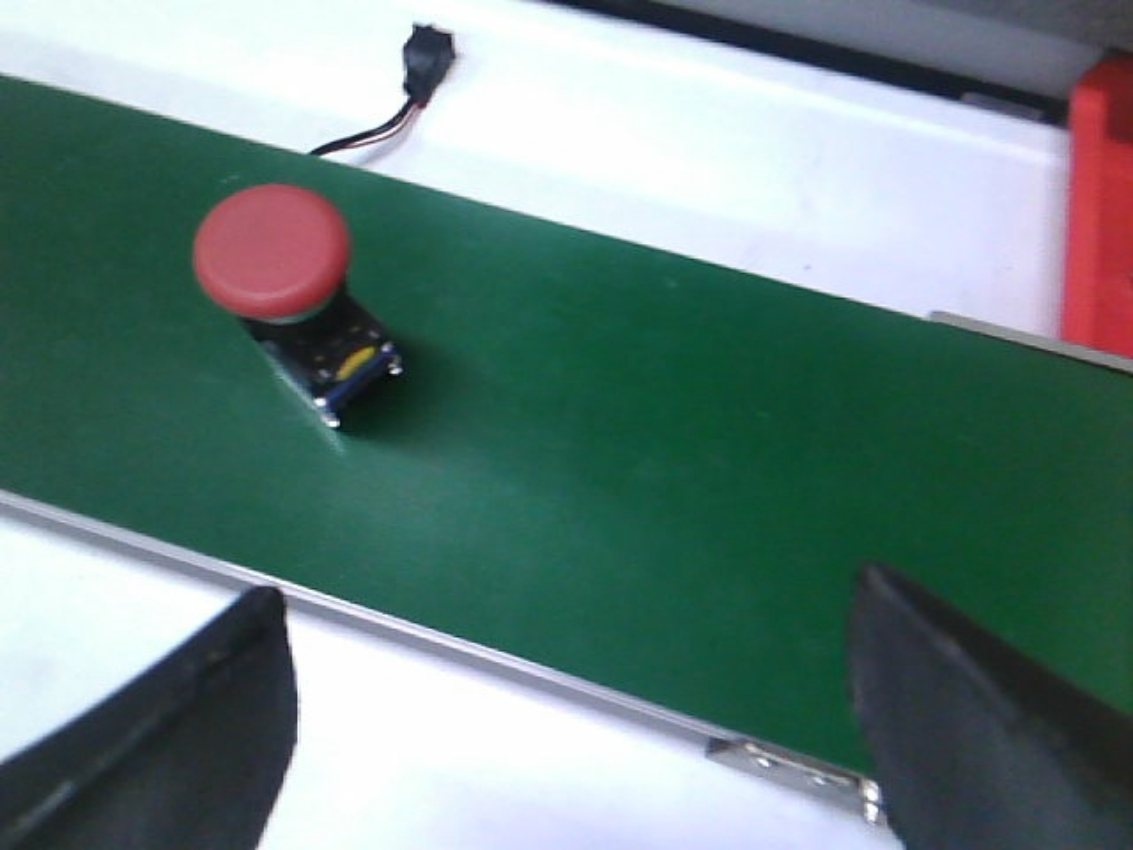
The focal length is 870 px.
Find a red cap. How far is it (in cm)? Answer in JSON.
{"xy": [273, 243], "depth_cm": 21.6}
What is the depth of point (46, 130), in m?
0.324
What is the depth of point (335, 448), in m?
0.274
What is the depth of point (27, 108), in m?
0.328
